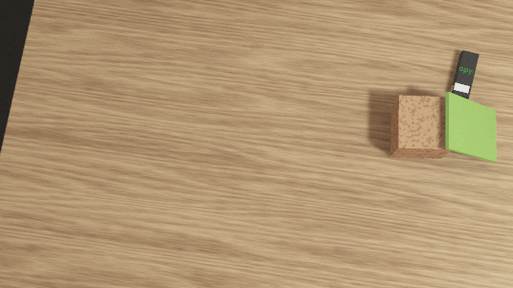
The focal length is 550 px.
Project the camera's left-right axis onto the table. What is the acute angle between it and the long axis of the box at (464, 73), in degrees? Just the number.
74
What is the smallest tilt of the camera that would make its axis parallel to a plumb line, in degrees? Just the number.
13
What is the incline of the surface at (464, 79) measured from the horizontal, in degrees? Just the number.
0
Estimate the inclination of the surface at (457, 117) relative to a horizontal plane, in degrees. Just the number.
42
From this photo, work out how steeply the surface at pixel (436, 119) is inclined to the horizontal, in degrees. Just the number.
0
